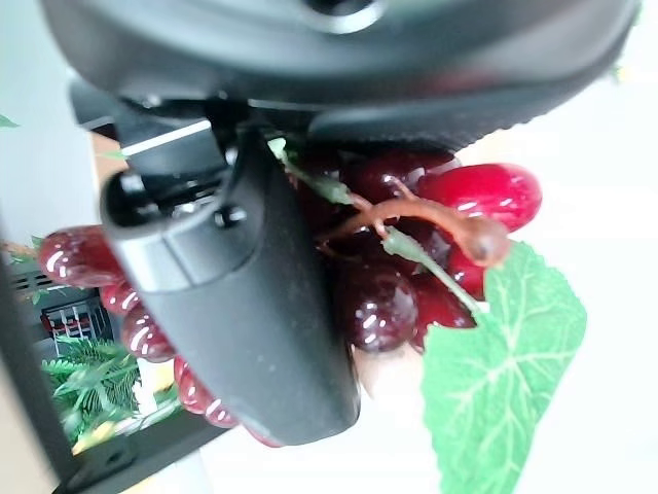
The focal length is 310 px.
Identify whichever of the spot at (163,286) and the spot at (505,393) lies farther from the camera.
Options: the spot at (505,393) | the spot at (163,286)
the spot at (505,393)
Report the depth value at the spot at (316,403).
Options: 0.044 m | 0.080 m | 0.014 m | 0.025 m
0.080 m
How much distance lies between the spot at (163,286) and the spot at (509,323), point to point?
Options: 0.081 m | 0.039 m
0.081 m
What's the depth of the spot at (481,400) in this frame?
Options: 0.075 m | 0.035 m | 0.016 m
0.075 m
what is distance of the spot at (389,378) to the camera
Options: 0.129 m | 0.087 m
0.087 m
